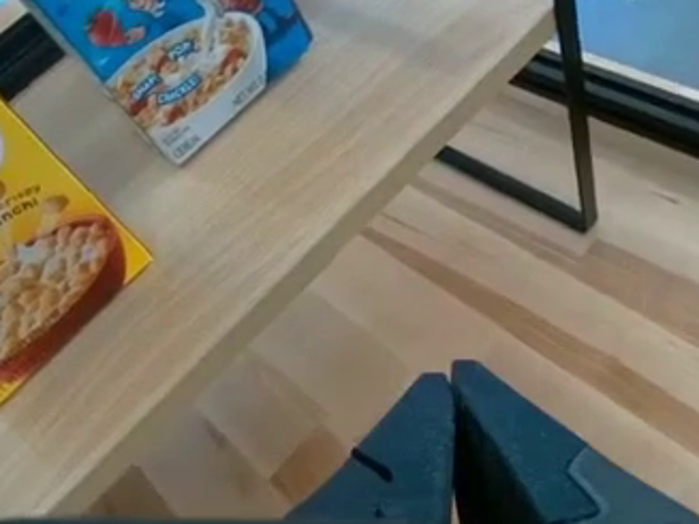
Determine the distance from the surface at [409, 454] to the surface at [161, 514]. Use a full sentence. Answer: A string stretched from the surface at [409, 454] to the surface at [161, 514] would measure 33.0 cm.
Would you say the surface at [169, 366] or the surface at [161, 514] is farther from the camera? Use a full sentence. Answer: Of the surface at [169, 366] and the surface at [161, 514], the one farther from the camera is the surface at [161, 514].
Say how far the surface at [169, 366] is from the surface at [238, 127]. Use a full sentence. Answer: distance from the surface at [169, 366] to the surface at [238, 127] is roughly 10.1 cm
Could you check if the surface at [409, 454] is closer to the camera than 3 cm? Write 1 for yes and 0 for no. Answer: 0
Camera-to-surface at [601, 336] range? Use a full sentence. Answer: The surface at [601, 336] has a depth from the camera of 33.3 cm.
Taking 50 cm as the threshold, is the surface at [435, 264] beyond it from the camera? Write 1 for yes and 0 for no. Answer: 0
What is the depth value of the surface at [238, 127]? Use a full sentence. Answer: In this image, the depth of the surface at [238, 127] is roughly 27.1 cm.
